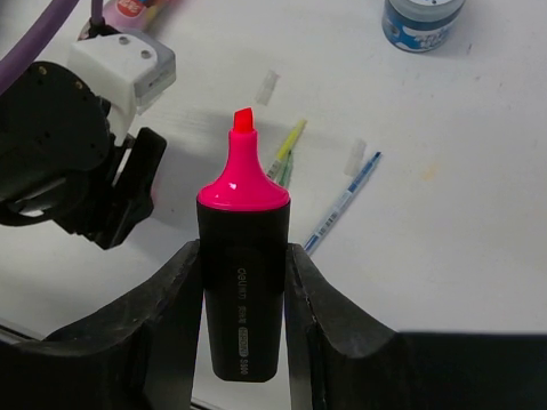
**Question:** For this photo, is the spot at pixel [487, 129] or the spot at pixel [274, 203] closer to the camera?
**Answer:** the spot at pixel [274, 203]

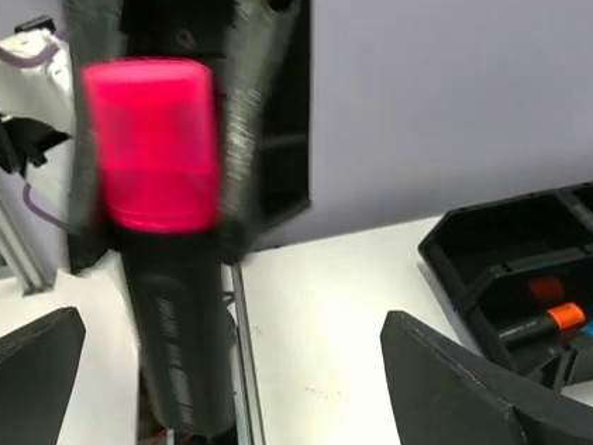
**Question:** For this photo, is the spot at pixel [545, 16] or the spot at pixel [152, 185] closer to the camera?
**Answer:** the spot at pixel [152, 185]

